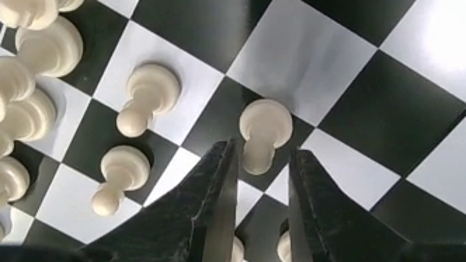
how wide is the white pawn, more than 3 centimeters?

nope

